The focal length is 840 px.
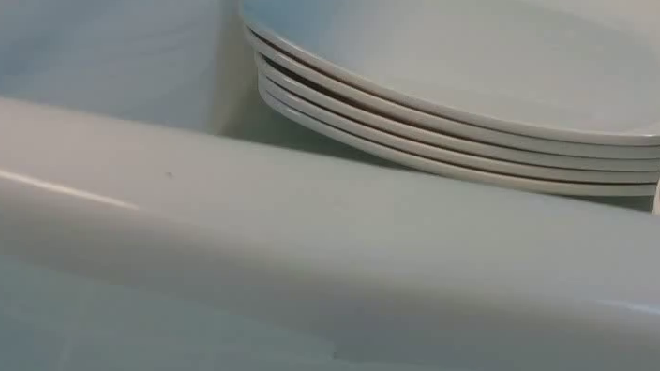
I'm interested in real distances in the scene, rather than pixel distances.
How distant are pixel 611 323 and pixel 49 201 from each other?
8.9 cm

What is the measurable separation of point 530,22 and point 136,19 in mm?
240

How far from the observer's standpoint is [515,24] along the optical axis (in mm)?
472

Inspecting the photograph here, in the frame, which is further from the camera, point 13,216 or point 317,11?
point 317,11

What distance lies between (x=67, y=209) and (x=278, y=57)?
0.863 feet

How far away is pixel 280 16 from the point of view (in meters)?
0.425

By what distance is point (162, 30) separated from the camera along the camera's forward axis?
1.133 ft

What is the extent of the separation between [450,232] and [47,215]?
64 millimetres

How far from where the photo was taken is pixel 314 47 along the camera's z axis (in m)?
0.415

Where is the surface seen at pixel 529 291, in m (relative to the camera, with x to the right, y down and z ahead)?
(0.030, 0.016, 0.126)

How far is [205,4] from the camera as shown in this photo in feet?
1.267

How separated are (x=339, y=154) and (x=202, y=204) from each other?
11.50 inches

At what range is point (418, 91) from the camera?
406mm

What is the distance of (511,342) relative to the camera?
127 mm

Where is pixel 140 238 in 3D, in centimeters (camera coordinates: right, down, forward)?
(-2.9, 0.8, 13.7)

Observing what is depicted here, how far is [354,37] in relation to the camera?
436 millimetres

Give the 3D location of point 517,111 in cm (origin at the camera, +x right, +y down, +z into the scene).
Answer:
(8.8, -3.5, 39.4)

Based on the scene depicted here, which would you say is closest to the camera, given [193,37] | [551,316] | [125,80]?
[551,316]

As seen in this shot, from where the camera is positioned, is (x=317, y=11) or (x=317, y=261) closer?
(x=317, y=261)

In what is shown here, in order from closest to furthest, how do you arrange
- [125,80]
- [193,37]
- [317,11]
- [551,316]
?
[551,316]
[125,80]
[193,37]
[317,11]

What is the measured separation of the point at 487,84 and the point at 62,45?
0.206 metres

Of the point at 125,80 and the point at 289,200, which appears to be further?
the point at 125,80

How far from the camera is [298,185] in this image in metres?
0.143
